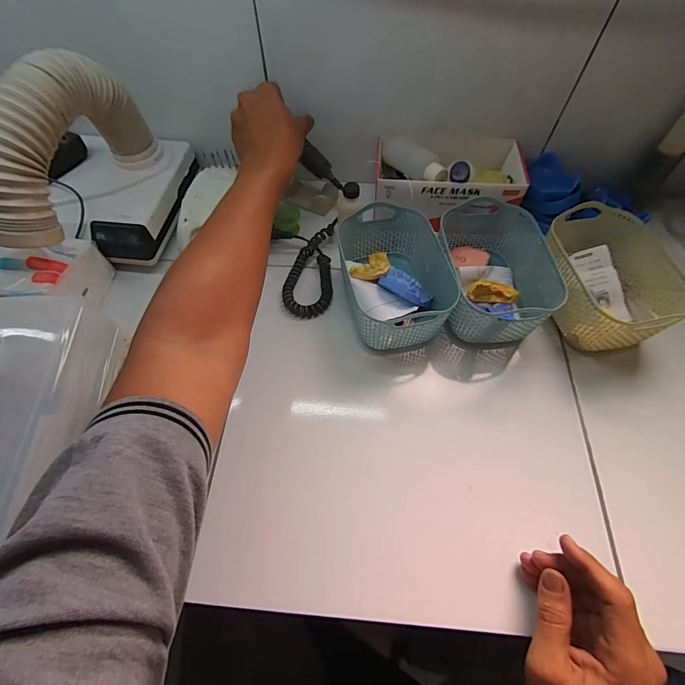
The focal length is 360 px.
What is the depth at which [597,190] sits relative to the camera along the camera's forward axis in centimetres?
52.0

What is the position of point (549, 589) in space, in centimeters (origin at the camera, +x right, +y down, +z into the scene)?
(16.9, 20.2, 29.7)

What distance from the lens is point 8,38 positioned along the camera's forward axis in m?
0.511

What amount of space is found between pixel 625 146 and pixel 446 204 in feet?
1.266

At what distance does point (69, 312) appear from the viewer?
0.336 metres

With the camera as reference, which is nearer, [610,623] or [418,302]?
[610,623]

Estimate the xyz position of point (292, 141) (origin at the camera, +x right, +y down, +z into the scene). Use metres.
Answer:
(-0.058, -0.233, 0.422)

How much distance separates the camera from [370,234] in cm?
49.6

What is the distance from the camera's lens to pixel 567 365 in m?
0.447

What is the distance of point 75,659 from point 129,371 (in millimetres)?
156

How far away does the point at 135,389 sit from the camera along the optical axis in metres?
0.237

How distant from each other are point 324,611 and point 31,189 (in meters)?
0.519

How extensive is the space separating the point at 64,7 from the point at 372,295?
0.606 meters

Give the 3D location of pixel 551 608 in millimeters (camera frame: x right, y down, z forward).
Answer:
(166, 212, 290)

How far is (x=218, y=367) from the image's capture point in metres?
0.276

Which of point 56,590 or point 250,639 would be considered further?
point 250,639

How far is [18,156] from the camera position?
0.342 m

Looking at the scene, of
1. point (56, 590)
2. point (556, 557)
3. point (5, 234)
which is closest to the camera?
point (56, 590)

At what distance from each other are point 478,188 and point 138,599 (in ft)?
1.750

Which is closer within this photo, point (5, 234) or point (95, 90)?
point (5, 234)

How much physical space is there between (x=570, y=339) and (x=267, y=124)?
443 mm

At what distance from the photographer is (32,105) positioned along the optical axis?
0.348 meters

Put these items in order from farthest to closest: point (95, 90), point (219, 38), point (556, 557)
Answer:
point (219, 38) > point (95, 90) > point (556, 557)
